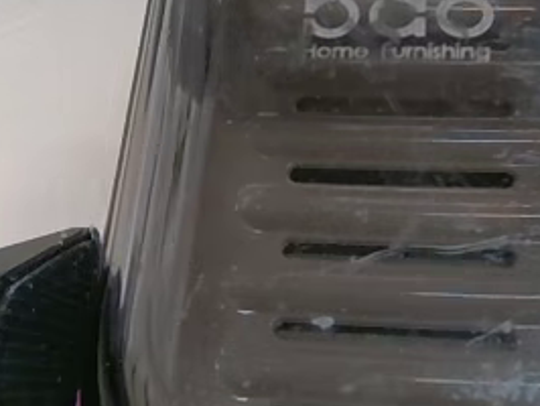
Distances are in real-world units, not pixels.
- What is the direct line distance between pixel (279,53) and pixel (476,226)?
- roughly 0.030 meters
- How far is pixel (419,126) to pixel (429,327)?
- roughly 0.023 meters
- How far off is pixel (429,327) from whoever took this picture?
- roughly 0.081 meters
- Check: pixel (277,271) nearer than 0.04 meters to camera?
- no
